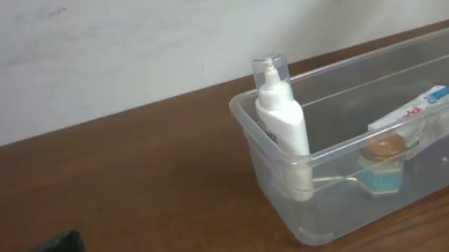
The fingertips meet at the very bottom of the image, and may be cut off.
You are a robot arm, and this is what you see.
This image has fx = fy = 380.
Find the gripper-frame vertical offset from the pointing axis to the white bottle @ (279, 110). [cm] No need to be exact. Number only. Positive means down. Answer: 6
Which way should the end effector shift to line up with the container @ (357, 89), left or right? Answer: right
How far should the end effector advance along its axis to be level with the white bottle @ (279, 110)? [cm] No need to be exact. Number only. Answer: 22
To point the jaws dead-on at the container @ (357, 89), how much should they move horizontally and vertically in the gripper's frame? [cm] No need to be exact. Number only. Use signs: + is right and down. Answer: (9, 8)
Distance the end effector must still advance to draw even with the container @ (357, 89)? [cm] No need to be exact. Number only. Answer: 31
